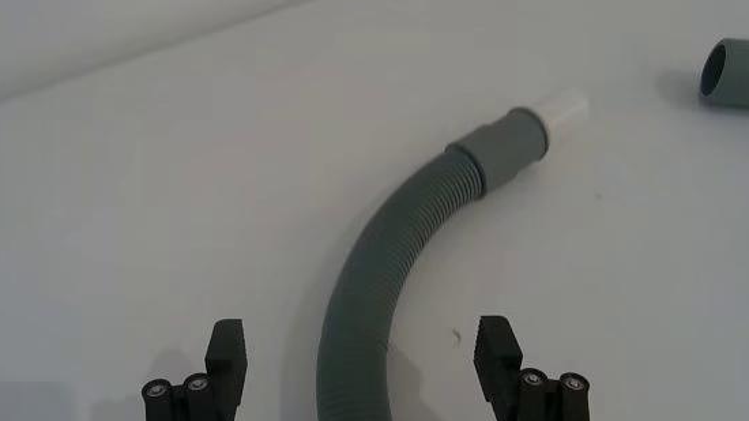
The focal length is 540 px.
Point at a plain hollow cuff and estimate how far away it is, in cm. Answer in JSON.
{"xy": [741, 75], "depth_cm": 23.0}
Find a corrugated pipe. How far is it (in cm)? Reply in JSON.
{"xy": [377, 299], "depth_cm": 17.4}
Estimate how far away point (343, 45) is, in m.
0.264
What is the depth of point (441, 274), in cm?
19.9
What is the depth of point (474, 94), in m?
0.247
